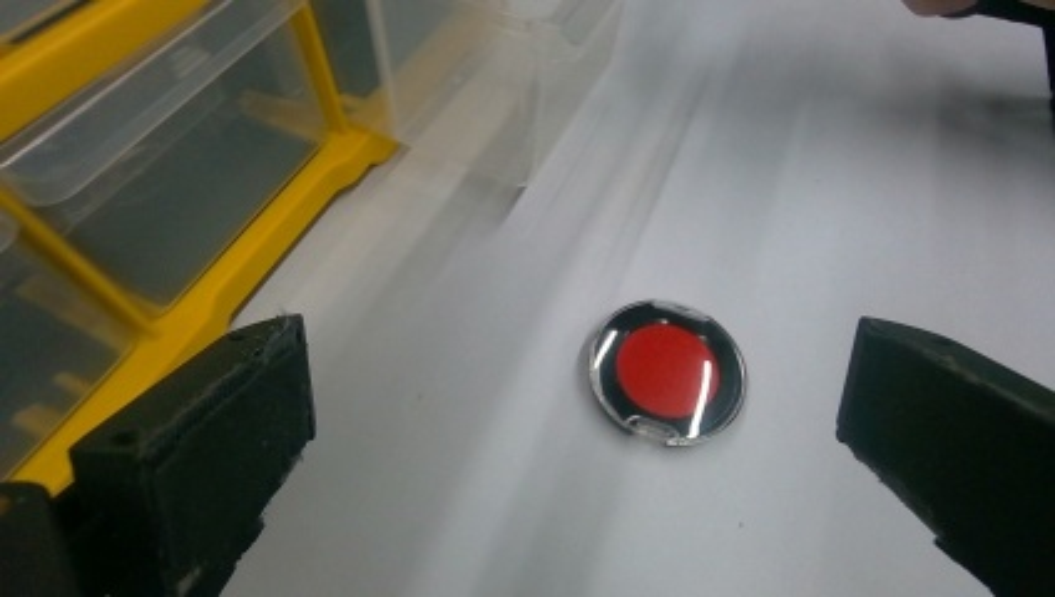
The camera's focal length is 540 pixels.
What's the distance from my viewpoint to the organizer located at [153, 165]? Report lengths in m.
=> Estimated at 0.178 m.
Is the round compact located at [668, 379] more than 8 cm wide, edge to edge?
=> No
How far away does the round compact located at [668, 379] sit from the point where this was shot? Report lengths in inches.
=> Looks like 8.3 in.
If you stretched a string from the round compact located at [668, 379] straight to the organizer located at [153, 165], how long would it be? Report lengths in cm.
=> Close to 19.8 cm.
